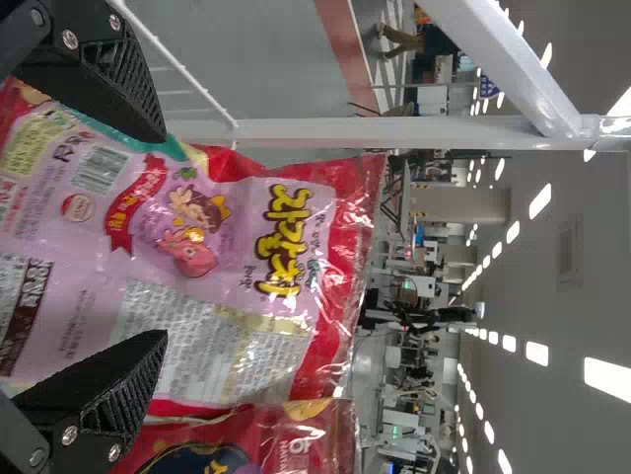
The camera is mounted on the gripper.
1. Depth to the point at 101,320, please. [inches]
7.3
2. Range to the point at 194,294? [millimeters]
198
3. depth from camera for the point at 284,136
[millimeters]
264
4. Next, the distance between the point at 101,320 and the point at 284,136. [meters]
0.156
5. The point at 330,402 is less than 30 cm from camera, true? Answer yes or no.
yes
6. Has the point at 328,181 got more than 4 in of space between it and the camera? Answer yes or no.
yes
